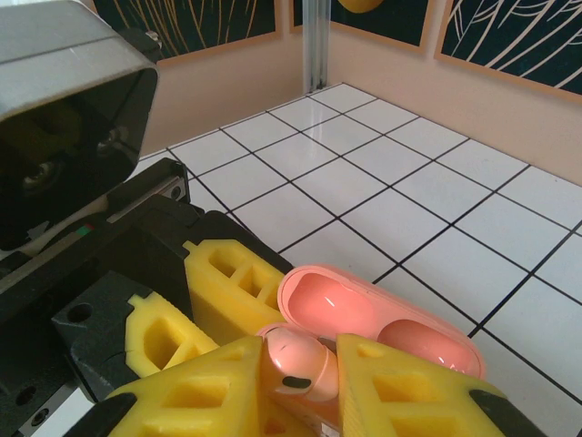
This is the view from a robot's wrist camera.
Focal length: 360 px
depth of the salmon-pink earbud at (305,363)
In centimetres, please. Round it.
8 centimetres

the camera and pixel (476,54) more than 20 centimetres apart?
yes

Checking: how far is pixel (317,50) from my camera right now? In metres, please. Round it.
0.76 metres

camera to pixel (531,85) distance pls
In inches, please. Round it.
19 inches

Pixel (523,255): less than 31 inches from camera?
yes

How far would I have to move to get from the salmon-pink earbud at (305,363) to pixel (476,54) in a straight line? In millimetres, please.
590 millimetres

